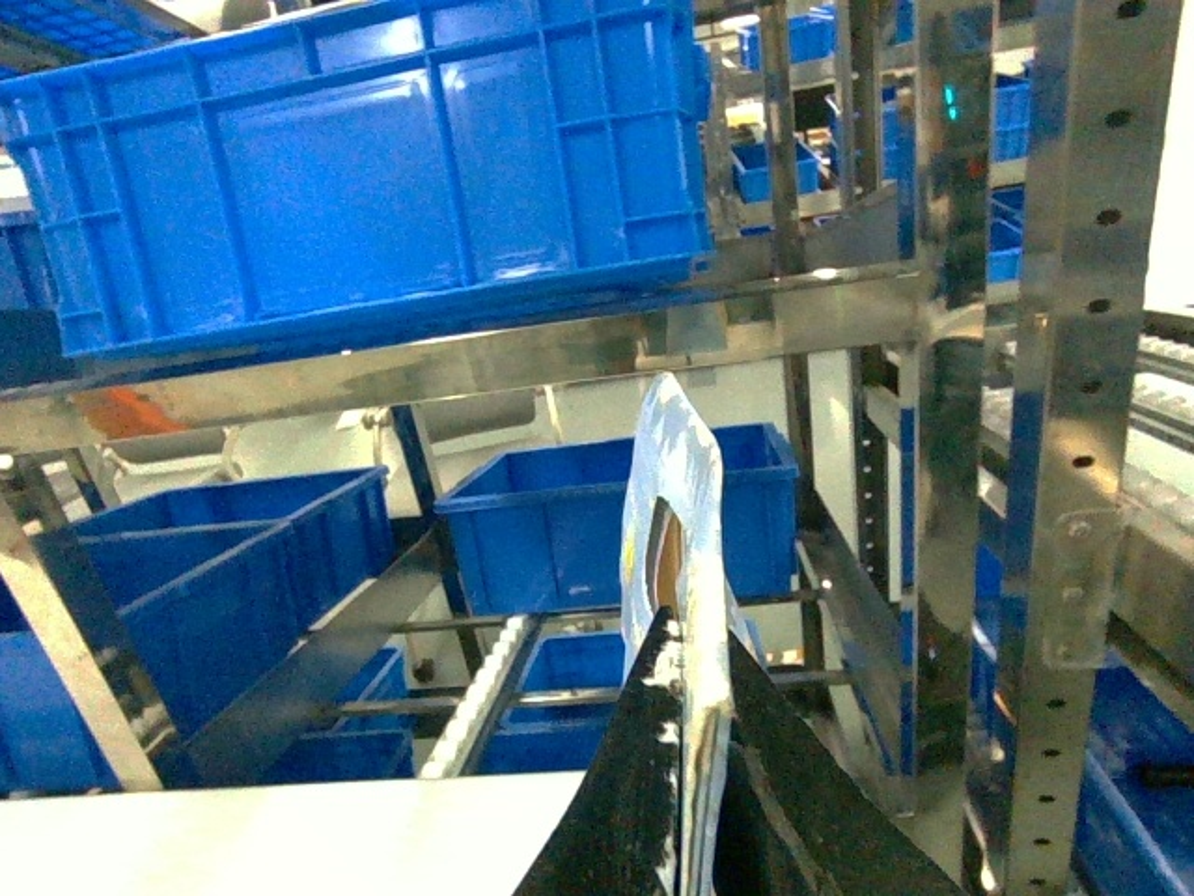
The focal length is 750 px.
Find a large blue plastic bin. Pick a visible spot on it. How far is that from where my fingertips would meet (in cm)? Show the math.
Where the fingertips would meet: at (682, 631), depth: about 10.0 cm
Large blue plastic bin: at (413, 168), depth: about 42.8 cm
Forward = object depth - fingertip depth = 42.8 - 10.0 = 32.8 cm
Right of the fingertips: about -12.5 cm
Down from the fingertips: about -19.1 cm
Distance = sqrt(forward^2 + right^2 + down^2) = sqrt(32.8^2 + (-12.5)^2 + (-19.1)^2) = 40.0 cm
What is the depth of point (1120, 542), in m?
0.49
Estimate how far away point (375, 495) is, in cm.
128.0
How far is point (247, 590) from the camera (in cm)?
91.9
